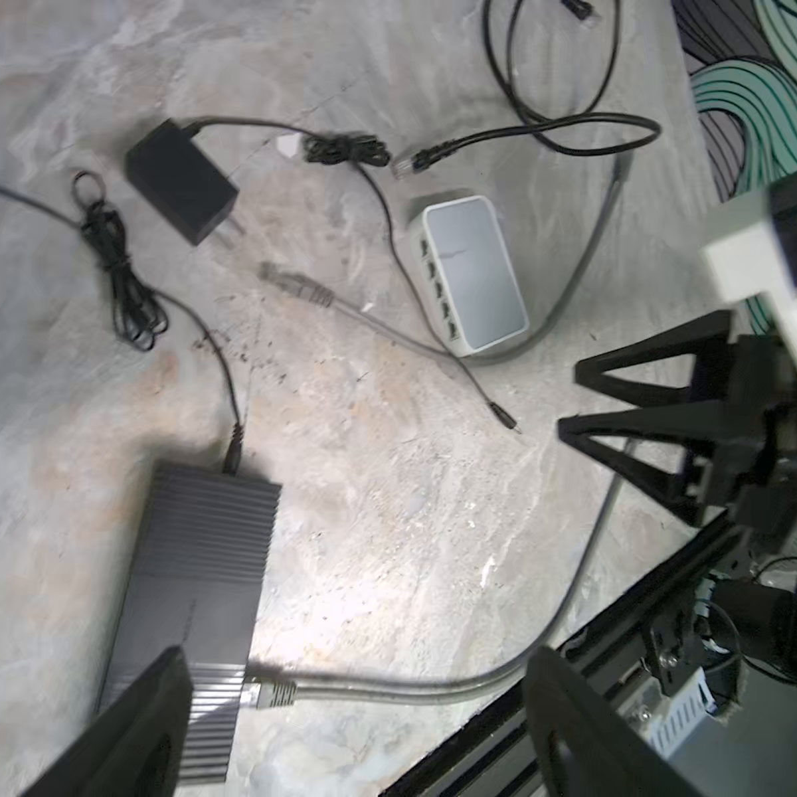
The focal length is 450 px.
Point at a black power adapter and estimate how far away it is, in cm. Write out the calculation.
Pixel: (175, 175)
Edges: (154, 206), (206, 157)
Span in pixels = √((206 − 154)² + (206 − 157)²) = 71 px
True span ≈ 3.8 cm
Depth = focal length × true span ÷ span in pixels = 450 × 3.8 ÷ 71 = 24.1 cm
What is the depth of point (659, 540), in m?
0.434
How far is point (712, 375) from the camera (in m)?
0.230
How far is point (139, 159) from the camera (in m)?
0.233
